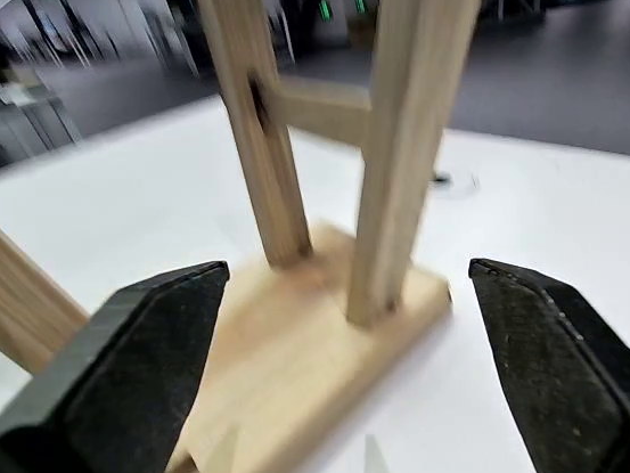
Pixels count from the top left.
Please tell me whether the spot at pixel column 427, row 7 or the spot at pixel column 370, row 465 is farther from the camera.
The spot at pixel column 370, row 465.

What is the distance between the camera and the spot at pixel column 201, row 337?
3.4 inches.

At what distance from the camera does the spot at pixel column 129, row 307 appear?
2.6 inches.

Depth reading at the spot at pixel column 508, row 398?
3.0 inches.

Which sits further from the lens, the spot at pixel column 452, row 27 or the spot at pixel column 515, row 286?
The spot at pixel column 452, row 27.

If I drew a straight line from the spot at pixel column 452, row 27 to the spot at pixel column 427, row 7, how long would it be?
0.6 inches.

